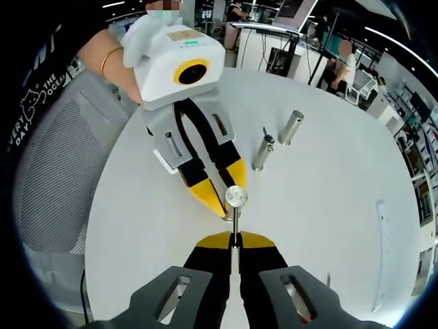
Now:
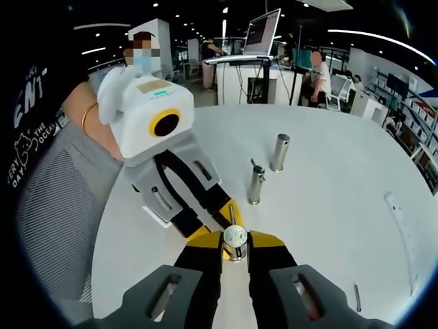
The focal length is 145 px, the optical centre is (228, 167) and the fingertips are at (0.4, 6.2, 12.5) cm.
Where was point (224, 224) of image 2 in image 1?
[228, 182]
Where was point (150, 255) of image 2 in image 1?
[152, 202]
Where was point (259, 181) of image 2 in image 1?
[266, 150]
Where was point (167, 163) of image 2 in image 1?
[185, 111]
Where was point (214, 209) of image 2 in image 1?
[222, 165]
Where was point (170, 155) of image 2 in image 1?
[190, 104]
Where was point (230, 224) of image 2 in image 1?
[234, 184]
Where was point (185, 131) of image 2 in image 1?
[210, 83]
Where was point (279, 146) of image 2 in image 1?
[291, 122]
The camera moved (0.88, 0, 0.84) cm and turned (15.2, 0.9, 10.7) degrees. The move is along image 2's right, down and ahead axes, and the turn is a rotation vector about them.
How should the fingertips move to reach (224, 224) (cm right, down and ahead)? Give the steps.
Same point in image 1: (228, 182)
Lens distortion: small
With the camera's turn undone = (228, 182) rotated by (-15.2, -0.9, -10.7) degrees = (232, 223)
Disparity in x = 232 - 224 = 8 px, too small to triangulate
Depth by eye ≈ 14.0 cm
Right of the camera ≈ -0.3 cm
Down from the camera ≈ 5.8 cm
Offset = (right, down, depth) - fingertips = (-0.3, 5.8, 14.0) - (0.4, 6.2, 12.5) = (-0.7, -0.4, 1.5) cm
Between the fingers? maybe
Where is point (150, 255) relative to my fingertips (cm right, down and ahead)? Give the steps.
Same point in image 1: (152, 202)
Lens distortion: too large to triangulate
Depth by eye ≈ 14.1 cm
Right of the camera ≈ -10.0 cm
Down from the camera ≈ 11.3 cm
Offset = (right, down, depth) - fingertips = (-10.0, 11.3, 14.1) - (0.4, 6.2, 12.5) = (-10.4, 5.1, 1.6) cm
Between the fingers? no
